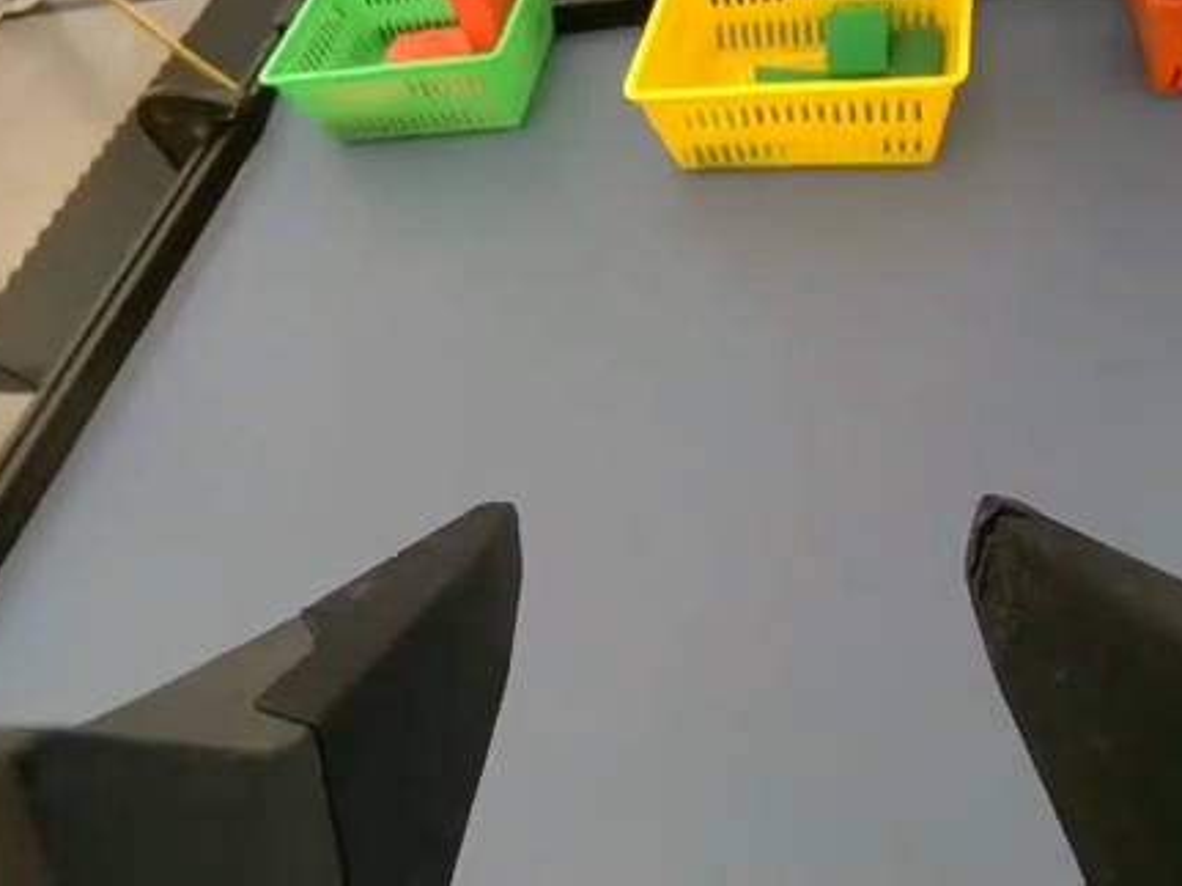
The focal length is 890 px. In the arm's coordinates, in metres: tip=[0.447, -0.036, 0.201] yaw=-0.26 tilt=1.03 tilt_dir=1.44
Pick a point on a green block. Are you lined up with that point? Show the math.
Green block: at (859, 53)
Spot straight below the gripper: (846, 874)
Error right in the image ≈ 0.054 m
Error up in the image ≈ 0.358 m
Image right, in the arm's axes = (cos(yaw), sin(yaw)) = (cos(-0.26), sin(-0.26)) = (0.966, -0.257)
Image up, in the arm's axes = (-sin(yaw), cos(yaw)) = (0.257, 0.966)
Move = error right · image right + error up · image up = 0.054 · (0.966, -0.257) + 0.358 · (0.257, 0.966) = (0.144, 0.332) m
Goal = tip + move = (0.447, -0.036) + (0.144, 0.332) = (0.591, 0.296) m
Distance to move = √(0.144² + 0.332²) = 0.362 m
Lined up (within 0.02 m)? 0.362 ≥ 0.02, so no
